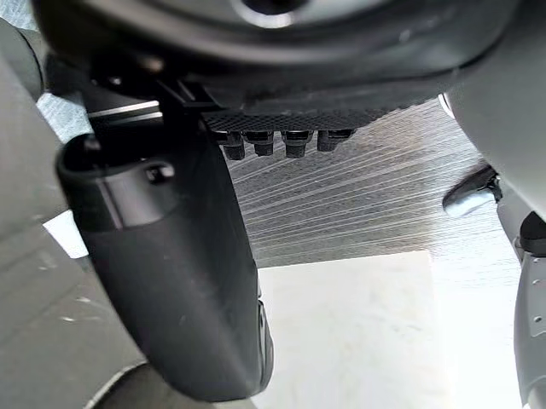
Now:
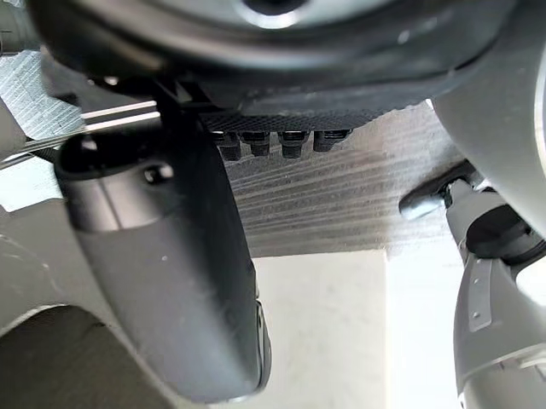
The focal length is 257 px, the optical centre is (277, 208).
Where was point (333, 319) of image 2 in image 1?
[381, 329]
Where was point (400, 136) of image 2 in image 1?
[440, 129]
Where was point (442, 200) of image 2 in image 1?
[491, 194]
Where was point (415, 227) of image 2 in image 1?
[462, 225]
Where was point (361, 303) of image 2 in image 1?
[410, 311]
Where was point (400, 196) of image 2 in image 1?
[443, 192]
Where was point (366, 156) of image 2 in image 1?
[403, 153]
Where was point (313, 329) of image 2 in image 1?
[360, 340]
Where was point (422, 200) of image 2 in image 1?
[468, 195]
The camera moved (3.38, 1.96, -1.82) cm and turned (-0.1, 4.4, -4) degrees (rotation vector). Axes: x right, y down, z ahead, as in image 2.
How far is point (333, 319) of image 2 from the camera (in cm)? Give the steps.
Same point in image 1: (381, 329)
Lens distortion: small
Without the rotation = (381, 329) rotated by (0.1, -4.4, 4) degrees = (350, 331)
Disparity in x = 350 - 333 = 17 px
Pixels from centre = 350 - 277 = 73 px
Depth = (focal length · move right - pixels from centre · move ahead) / disparity = (257 · 3.38 - 73 · (-1.82)) / 17 = (868.66 - (-132.86)) / 17 = 1001.52 / 17 = 58.9 cm
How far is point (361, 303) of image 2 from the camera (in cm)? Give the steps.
Same point in image 1: (410, 311)
Lens distortion: small
Without the rotation = (410, 311) rotated by (0.1, -4.4, 4) degrees = (379, 315)
Disparity in x = 379 - 361 = 18 px
Pixels from centre = 379 - 277 = 102 px
Depth = (focal length · move right - pixels from centre · move ahead) / disparity = (257 · 3.38 - 102 · (-1.82)) / 18 = (868.66 - (-185.64)) / 18 = 1054.3 / 18 = 58.6 cm
